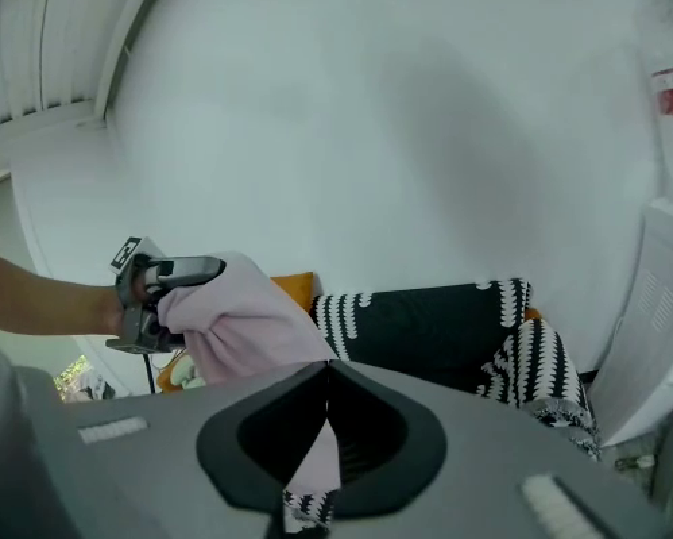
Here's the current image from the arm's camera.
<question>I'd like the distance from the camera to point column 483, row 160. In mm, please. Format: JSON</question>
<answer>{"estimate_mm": 445}</answer>
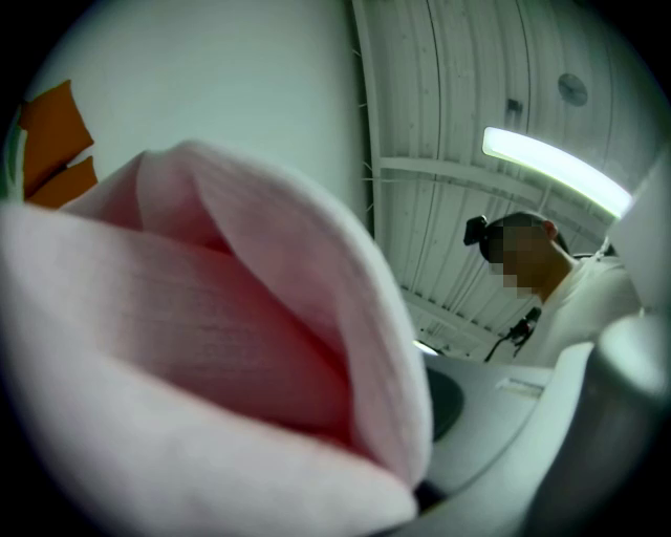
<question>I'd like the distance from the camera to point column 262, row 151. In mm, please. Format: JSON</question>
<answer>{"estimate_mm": 847}</answer>
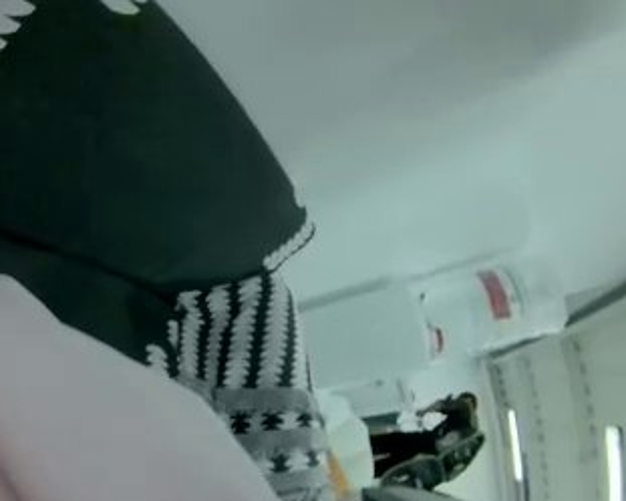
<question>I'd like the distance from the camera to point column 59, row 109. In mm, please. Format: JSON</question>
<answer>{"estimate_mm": 249}</answer>
